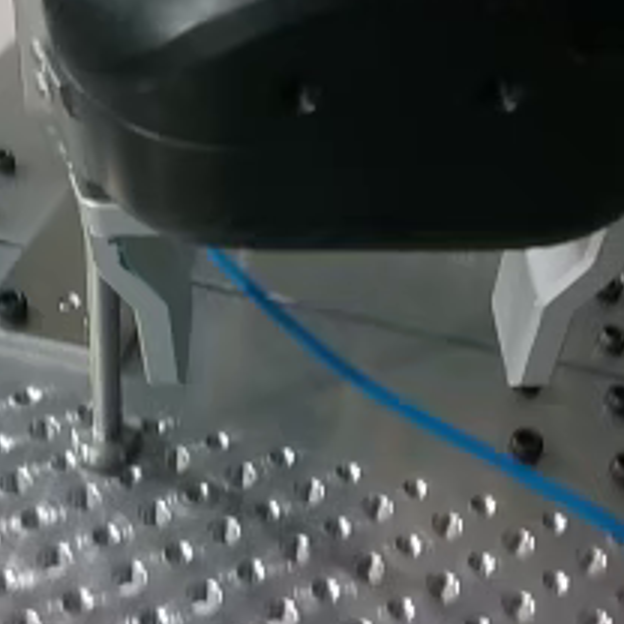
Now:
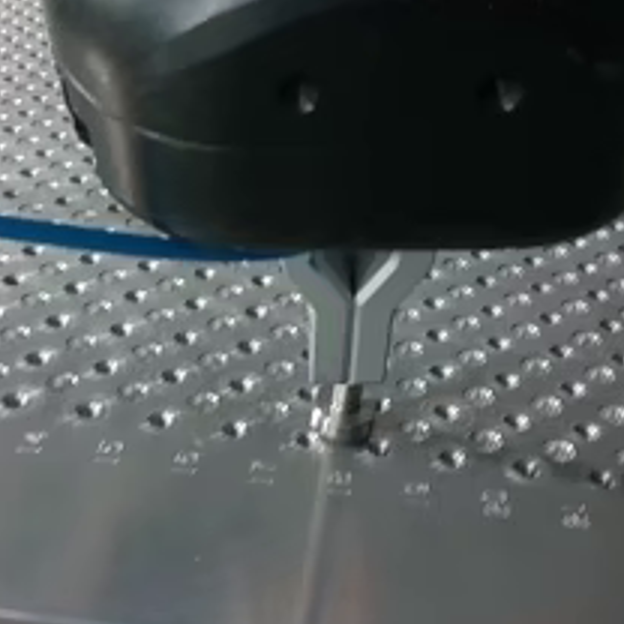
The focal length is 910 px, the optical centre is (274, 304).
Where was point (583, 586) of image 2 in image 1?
out of view
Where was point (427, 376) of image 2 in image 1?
out of view
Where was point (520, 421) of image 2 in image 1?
out of view
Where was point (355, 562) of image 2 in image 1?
out of view
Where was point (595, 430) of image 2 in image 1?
out of view
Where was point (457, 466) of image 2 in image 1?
out of view
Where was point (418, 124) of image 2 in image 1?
on the gripper
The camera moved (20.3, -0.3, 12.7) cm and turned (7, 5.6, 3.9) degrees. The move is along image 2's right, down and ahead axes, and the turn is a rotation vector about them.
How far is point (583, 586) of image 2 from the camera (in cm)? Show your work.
Same point in image 1: out of view, so can't triangulate
Depth ≈ 21.6 cm
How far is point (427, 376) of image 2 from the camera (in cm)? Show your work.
Same point in image 1: out of view, so can't triangulate
Depth ≈ 27.4 cm
